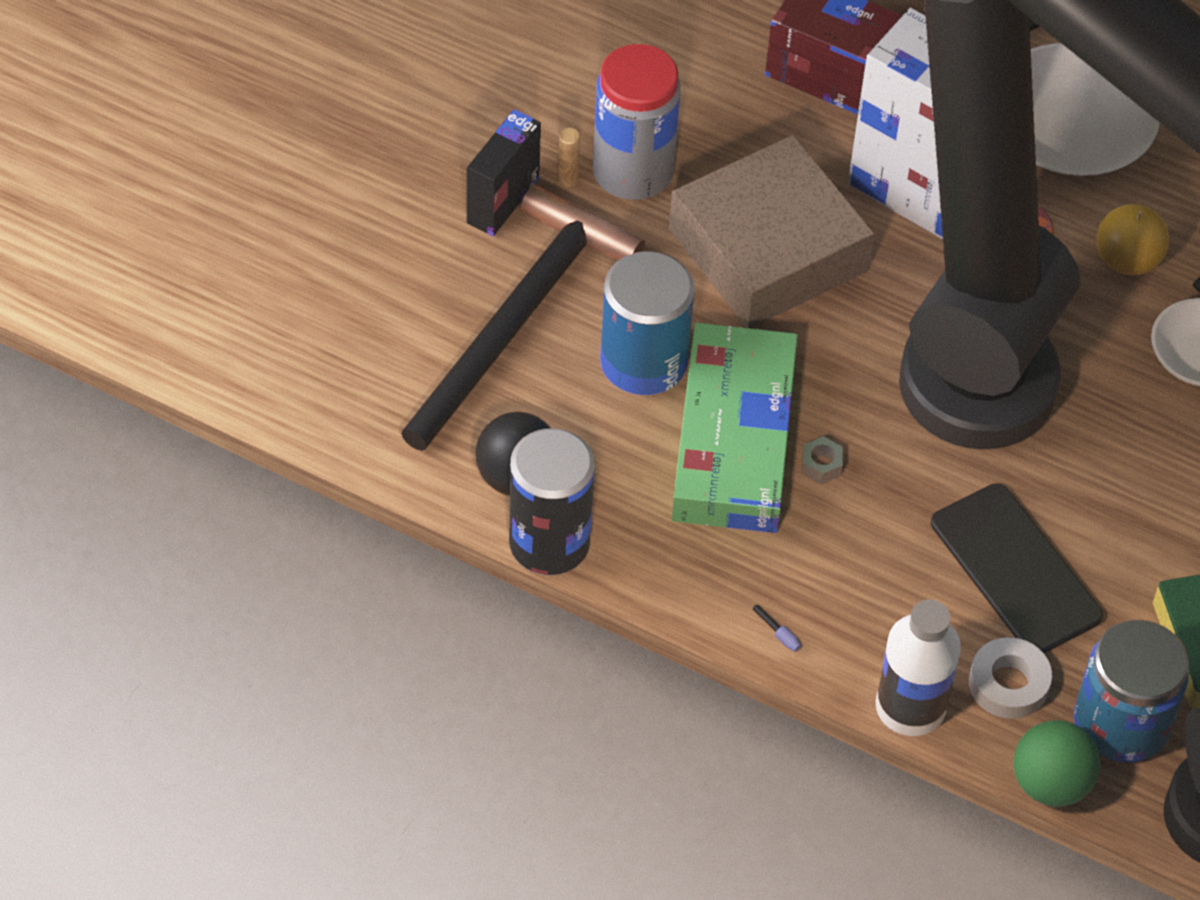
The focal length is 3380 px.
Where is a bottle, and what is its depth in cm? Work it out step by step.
Position in the image: (918, 670)
Edge pixels: (884, 659), (954, 675)
Size in pixels = √((954 - 884)² + (675 - 659)²) = 72 px
True size ≈ 5.4 cm
Depth = focal length × true size / size in pixels = 3380 × 5.4 / 72 = 253.5 cm
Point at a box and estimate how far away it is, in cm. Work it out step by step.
Position in the image: (735, 428)
Edge pixels: (683, 422), (787, 433)
Size in pixels = √((787 - 683)² + (433 - 422)²) = 105 px
True size ≈ 8.6 cm
Depth = focal length × true size / size in pixels = 3380 × 8.6 / 105 = 276.8 cm
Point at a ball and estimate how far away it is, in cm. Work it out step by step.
Position in the image: (1056, 763)
Edge pixels: (1026, 732), (1087, 793)
Size in pixels = √((1087 - 1026)² + (793 - 732)²) = 86 px
True size ≈ 6.5 cm
Depth = focal length × true size / size in pixels = 3380 × 6.5 / 86 = 255.5 cm
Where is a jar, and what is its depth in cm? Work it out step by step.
Position in the image: (636, 121)
Edge pixels: (595, 118), (677, 125)
Size in pixels = √((677 - 595)² + (125 - 118)²) = 82 px
True size ≈ 7.0 cm
Depth = focal length × true size / size in pixels = 3380 × 7.0 / 82 = 288.5 cm
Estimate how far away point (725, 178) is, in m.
2.90
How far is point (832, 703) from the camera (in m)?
2.68
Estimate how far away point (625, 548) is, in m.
2.75
